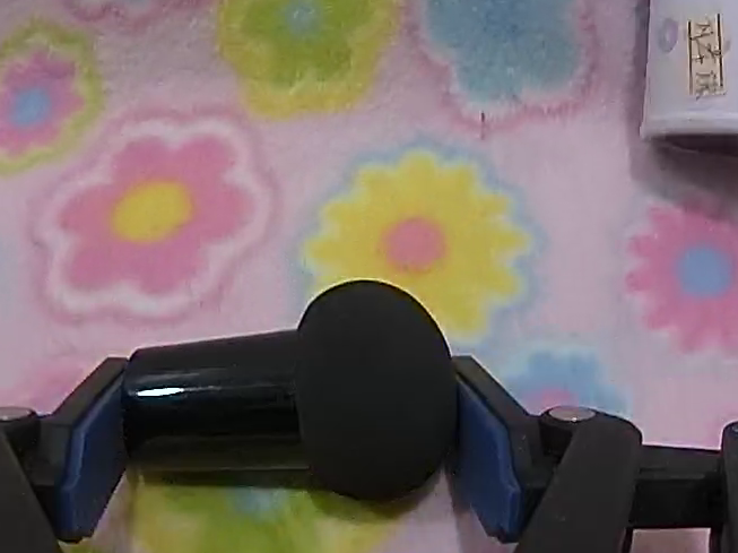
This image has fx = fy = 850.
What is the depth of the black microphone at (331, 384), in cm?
12.8
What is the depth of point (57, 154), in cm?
23.2
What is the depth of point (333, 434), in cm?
11.8
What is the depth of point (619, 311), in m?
0.172
